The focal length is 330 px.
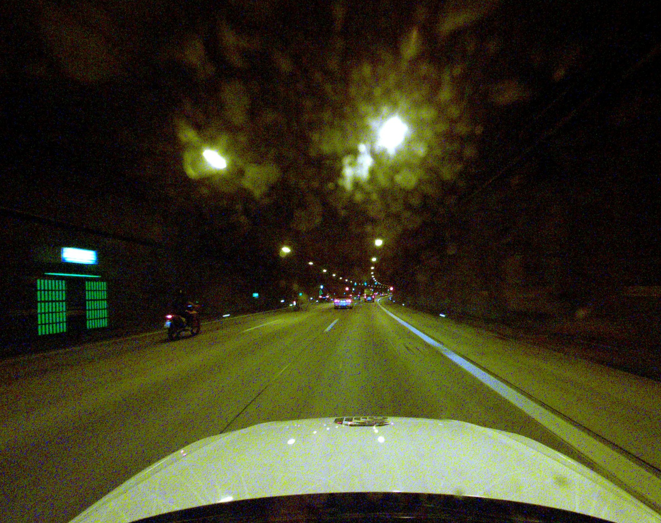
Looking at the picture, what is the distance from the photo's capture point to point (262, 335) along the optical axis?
1220 cm

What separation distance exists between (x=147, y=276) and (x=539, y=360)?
16.6 m

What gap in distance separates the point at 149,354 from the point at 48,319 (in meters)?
4.98

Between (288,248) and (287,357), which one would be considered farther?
(288,248)

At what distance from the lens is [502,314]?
514 inches

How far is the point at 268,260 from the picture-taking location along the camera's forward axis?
32.5m

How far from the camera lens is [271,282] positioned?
37980 mm

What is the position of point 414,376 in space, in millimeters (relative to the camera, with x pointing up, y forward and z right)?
(-2063, 5746, 1531)

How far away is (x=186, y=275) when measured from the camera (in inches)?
796

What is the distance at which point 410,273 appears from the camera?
39931 millimetres

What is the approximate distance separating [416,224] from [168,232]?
14532 millimetres

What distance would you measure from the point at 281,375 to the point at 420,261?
2598cm

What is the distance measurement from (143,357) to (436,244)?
1796 centimetres

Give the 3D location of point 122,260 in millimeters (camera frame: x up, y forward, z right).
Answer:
(-4, 15095, -8914)

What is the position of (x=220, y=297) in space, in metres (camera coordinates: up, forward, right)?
(-2.63, 24.43, -7.87)

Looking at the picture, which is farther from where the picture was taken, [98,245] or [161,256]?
[161,256]

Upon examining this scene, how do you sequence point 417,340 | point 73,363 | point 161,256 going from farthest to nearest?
point 161,256, point 417,340, point 73,363

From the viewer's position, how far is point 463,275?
1841cm

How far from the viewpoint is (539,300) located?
407 inches

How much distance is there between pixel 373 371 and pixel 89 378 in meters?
5.37

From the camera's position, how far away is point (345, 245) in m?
24.4

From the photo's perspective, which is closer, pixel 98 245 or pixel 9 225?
pixel 9 225

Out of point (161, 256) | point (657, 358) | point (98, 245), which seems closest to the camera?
point (657, 358)
